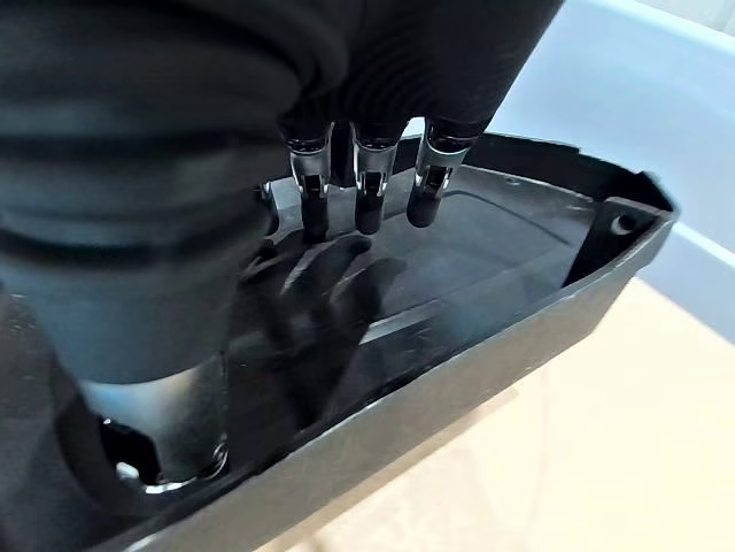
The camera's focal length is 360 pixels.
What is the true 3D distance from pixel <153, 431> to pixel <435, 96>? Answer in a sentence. From pixel <153, 431> to pixel <435, 96> it is 0.099 meters.
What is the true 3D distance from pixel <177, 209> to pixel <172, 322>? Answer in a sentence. From pixel <177, 209> to pixel <172, 322> it is 0.021 meters.
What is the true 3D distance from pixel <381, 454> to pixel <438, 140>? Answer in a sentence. From pixel <381, 454> to pixel <438, 140> it is 0.112 meters.
